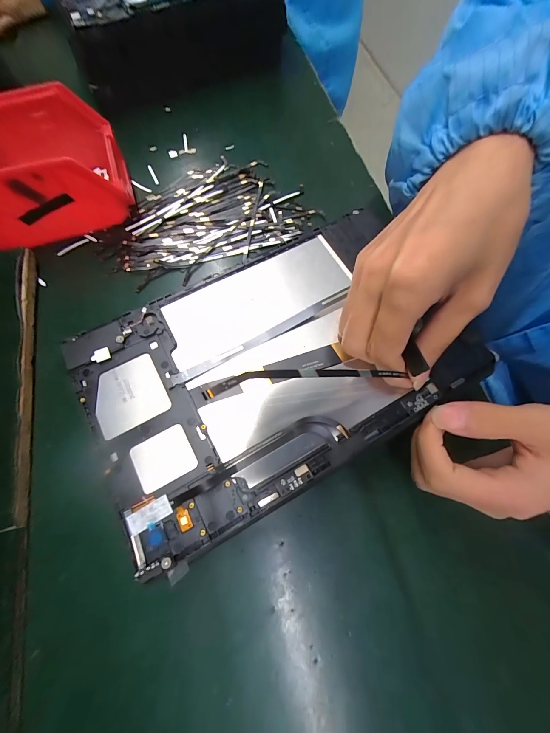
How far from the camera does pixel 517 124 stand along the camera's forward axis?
0.423 ft

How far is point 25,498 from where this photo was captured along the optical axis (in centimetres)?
19.4

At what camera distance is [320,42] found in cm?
53.2

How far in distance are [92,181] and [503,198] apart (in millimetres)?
288

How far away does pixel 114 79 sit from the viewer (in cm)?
32.3

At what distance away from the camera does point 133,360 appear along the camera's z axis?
0.580 feet

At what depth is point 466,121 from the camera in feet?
0.447

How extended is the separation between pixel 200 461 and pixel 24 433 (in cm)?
15.3

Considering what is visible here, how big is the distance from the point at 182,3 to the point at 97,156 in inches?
7.35

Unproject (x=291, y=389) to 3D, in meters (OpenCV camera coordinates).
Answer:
(0.010, 0.014, 0.171)

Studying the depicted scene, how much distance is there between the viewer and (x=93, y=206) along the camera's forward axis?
10.06 inches

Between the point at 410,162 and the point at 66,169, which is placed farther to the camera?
the point at 66,169

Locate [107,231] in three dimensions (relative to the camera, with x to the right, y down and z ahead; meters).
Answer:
(-0.168, -0.135, 0.280)

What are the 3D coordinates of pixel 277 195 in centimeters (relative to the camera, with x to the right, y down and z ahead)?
(0.3, -17.6, 28.8)

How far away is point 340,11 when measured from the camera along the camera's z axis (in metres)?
0.536

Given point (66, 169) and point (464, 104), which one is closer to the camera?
point (464, 104)

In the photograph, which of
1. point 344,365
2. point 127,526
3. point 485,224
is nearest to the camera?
point 485,224

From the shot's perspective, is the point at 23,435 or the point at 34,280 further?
the point at 34,280

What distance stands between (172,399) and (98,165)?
0.304 m

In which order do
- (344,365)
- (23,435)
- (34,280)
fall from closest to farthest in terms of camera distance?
1. (344,365)
2. (23,435)
3. (34,280)

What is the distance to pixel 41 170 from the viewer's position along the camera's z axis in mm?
219

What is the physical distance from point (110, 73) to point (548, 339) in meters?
0.521

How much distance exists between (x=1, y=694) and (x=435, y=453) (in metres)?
0.275
